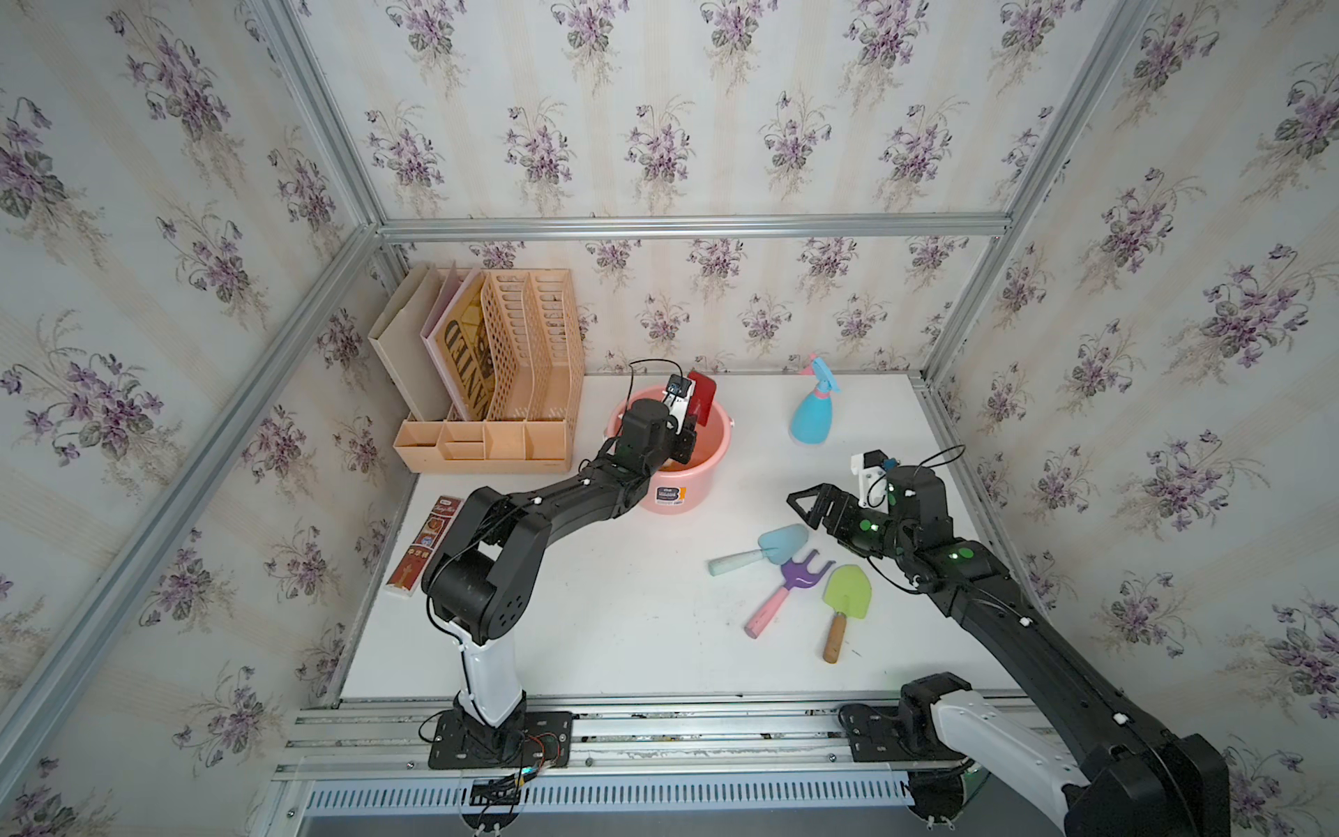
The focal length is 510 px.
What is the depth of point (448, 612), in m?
0.511
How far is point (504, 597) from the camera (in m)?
0.486
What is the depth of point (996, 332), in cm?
106.0
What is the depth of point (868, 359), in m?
1.255
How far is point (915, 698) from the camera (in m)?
0.670
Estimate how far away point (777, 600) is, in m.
0.871
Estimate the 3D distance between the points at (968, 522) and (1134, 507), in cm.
25.8
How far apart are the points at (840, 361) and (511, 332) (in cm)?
78.8
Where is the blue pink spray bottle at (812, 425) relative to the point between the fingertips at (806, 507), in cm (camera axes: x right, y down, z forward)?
8.8, -13.0, 28.9
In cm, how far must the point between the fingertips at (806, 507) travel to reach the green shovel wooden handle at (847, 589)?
19.7
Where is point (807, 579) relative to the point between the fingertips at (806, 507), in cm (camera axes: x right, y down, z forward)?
2.2, 13.8, 7.9
